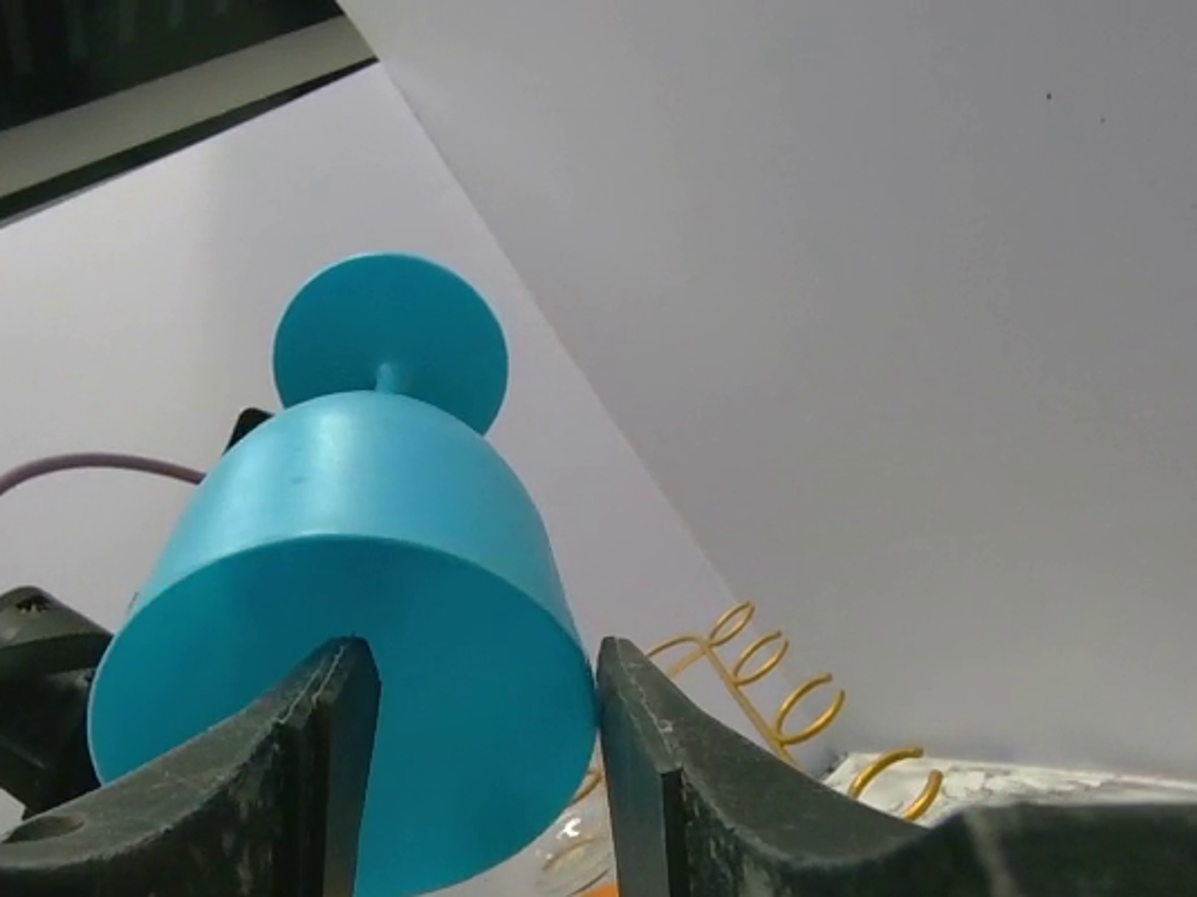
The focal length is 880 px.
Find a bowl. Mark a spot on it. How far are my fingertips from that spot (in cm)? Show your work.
Where the fingertips would meet: pixel (481, 660), depth ≈ 14.9 cm
Bowl: pixel (353, 629), depth ≈ 13.4 cm
Forward = object depth - fingertip depth = 13.4 - 14.9 = -1.5 cm
Right of the fingertips ≈ -1.9 cm
Down from the fingertips ≈ -0.7 cm
Straight-line distance = sqrt(forward^2 + right^2 + down^2) = sqrt((-1.5)^2 + (-1.9)^2 + (-0.7)^2) = 2.5 cm
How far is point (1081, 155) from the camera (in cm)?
47.4
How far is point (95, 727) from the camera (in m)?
0.138
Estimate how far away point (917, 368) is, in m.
0.638
